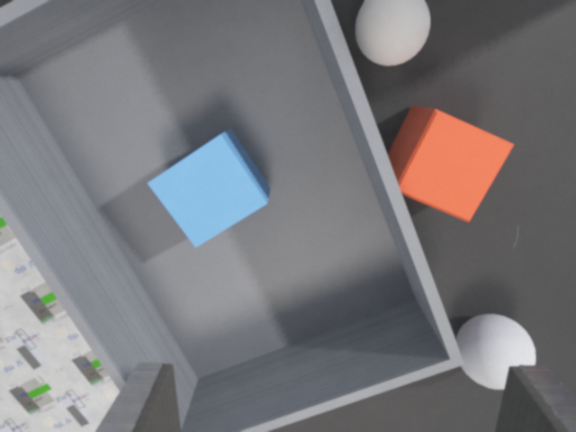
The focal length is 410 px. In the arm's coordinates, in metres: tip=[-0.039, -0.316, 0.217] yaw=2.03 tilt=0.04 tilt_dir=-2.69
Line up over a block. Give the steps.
Block: at (211, 188)
Spot straight below the gripper: (312, 213)
Offset right in the image ≈ -0.051 m
Offset up in the image ≈ 0.023 m
Image right, in the arm's axes = (cos(yaw), sin(yaw)) = (cos(2.03), sin(2.03)) = (-0.443, 0.896)
Image up, in the arm's axes = (-sin(yaw), cos(yaw)) = (-0.896, -0.443)
Move = offset right × image right + offset up × image up = -0.051 × (-0.443, 0.896) + 0.023 × (-0.896, -0.443) = (0.002, -0.056) m
New position = tip + move = (-0.039, -0.316) + (0.002, -0.056) = (-0.037, -0.372) m
Distance to move = √(0.002² + (-0.056)²) = 0.056 m
Lined up already (within 0.02 m)? 0.056 ≥ 0.02, so no
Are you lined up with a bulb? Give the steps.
Bulb: at (391, 30)
Spot straight below the gripper: (312, 213)
Offset right in the image ≈ 0.034 m
Offset up in the image ≈ 0.095 m
Image right, in the arm's axes = (cos(yaw), sin(yaw)) = (cos(2.03), sin(2.03)) = (-0.443, 0.896)
Image up, in the arm's axes = (-sin(yaw), cos(yaw)) = (-0.896, -0.443)
Move = offset right × image right + offset up × image up = 0.034 × (-0.443, 0.896) + 0.095 × (-0.896, -0.443) = (-0.100, -0.012) m
New position = tip + move = (-0.039, -0.316) + (-0.100, -0.012) = (-0.139, -0.328) m
Distance to move = √((-0.100)² + (-0.012)²) = 0.101 m
Lined up (within 0.02 m)? 0.101 ≥ 0.02, so no
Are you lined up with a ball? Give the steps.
Ball: at (493, 348)
Spot straight below the gripper: (312, 213)
Offset right in the image ≈ 0.100 m
Offset up in the image ≈ -0.068 m
Image right, in the arm's axes = (cos(yaw), sin(yaw)) = (cos(2.03), sin(2.03)) = (-0.443, 0.896)
Image up, in the arm's axes = (-sin(yaw), cos(yaw)) = (-0.896, -0.443)
Move = offset right × image right + offset up × image up = 0.100 × (-0.443, 0.896) + (-0.068) × (-0.896, -0.443) = (0.017, 0.120) m
New position = tip + move = (-0.039, -0.316) + (0.017, 0.120) = (-0.022, -0.196) m
Distance to move = √(0.017² + 0.120²) = 0.121 m
Lined up (within 0.02 m)? 0.121 ≥ 0.02, so no
